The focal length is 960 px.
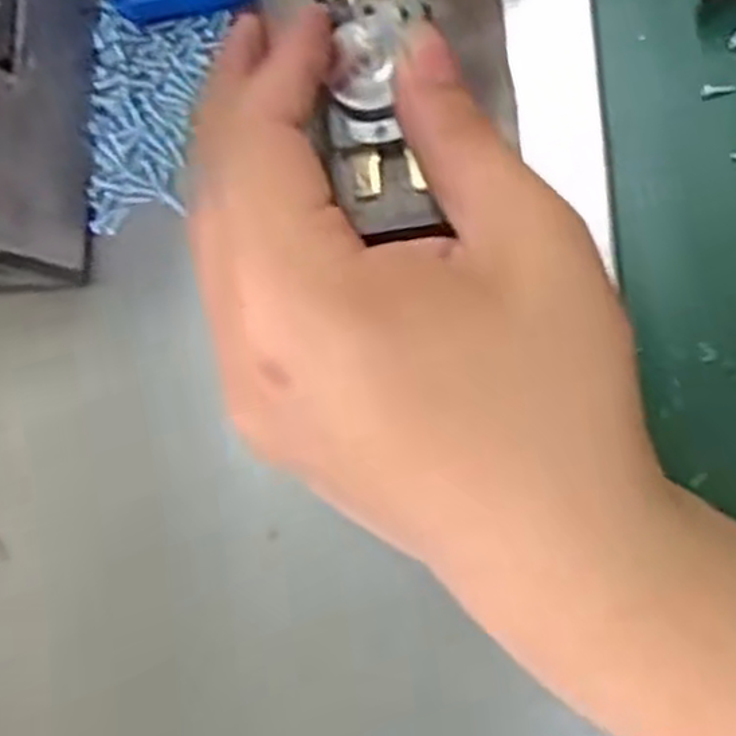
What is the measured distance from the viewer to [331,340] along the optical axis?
192 millimetres

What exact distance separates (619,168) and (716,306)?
49 millimetres

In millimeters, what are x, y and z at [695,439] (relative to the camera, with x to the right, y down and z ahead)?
(91, 19, 264)

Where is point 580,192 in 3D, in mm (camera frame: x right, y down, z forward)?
(64, -52, 275)

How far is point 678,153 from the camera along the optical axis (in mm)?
267

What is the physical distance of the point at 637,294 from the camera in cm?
27.0

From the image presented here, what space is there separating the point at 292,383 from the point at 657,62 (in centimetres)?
15.4

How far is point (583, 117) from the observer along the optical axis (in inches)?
10.87

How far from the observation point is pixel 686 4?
266 mm

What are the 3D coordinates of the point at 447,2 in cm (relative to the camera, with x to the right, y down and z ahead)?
(2.1, -9.6, 23.8)

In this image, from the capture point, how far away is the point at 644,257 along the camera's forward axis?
0.883ft

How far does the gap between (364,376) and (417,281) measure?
0.071ft

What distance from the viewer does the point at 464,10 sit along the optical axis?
23.7 centimetres

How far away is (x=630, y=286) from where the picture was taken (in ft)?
0.89

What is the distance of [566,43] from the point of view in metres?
0.28

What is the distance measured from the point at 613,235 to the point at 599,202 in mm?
11

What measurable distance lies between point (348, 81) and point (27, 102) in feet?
0.28
